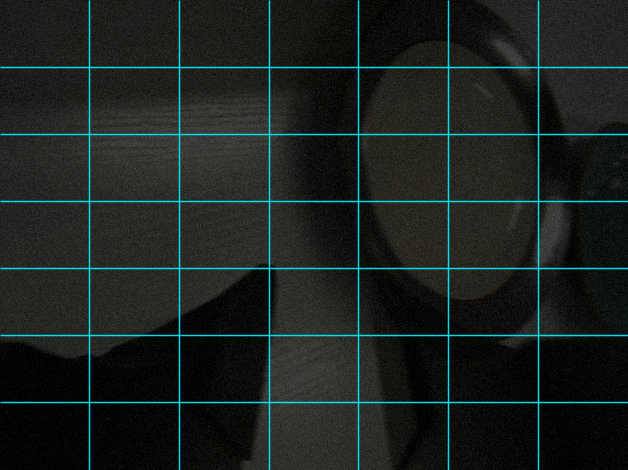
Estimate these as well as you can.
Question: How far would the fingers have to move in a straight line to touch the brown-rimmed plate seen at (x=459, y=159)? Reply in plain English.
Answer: The distance from the fingertips to the brown-rimmed plate seen at (x=459, y=159) is 0.176 meters.

